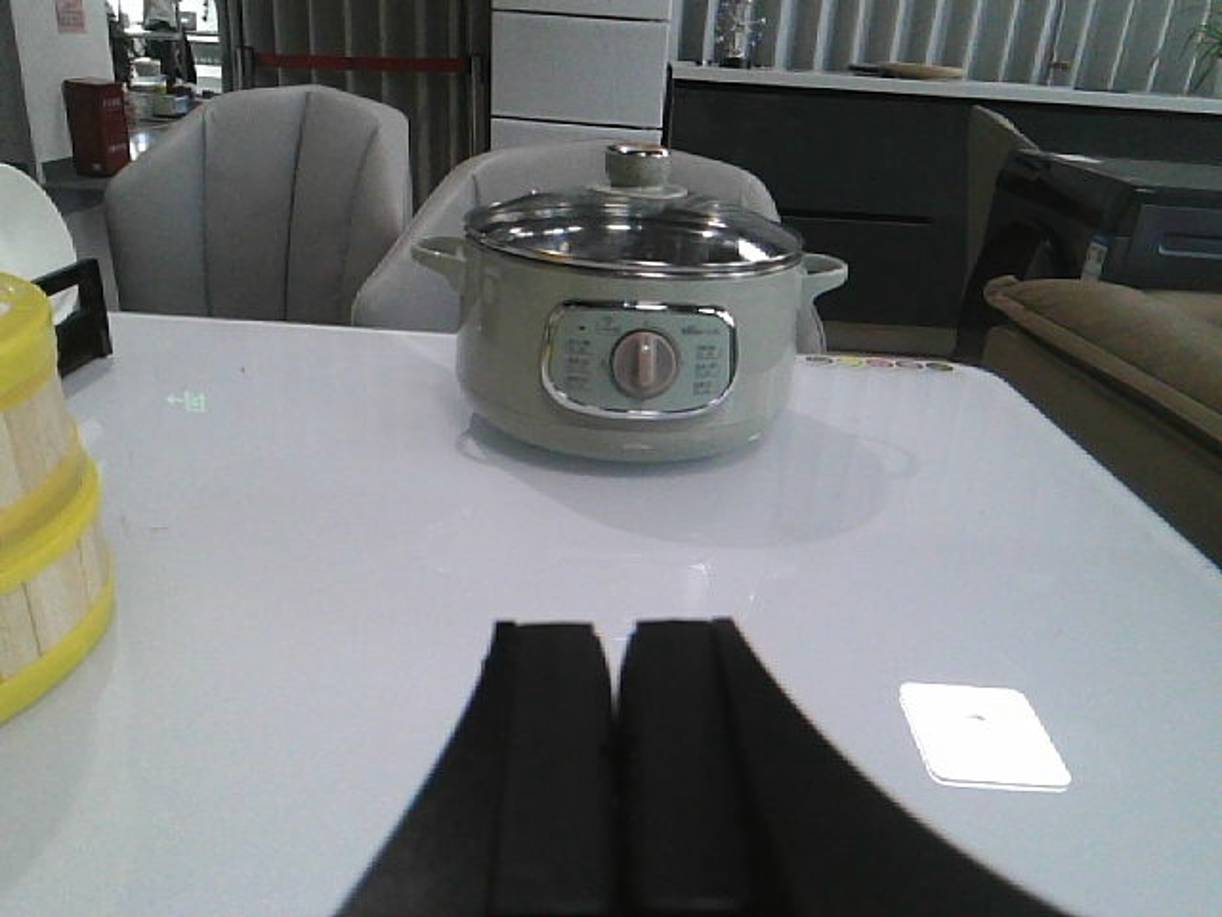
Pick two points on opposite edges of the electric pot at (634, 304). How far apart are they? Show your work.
Actual size ≈ 25.6 cm
Edge pixels: (469, 216), (776, 413)
Apparent size = sqrt((776 - 469)^2 + (413 - 216)^2) = 365 px
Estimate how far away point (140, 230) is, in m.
1.46
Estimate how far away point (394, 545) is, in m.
0.52
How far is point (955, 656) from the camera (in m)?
0.45
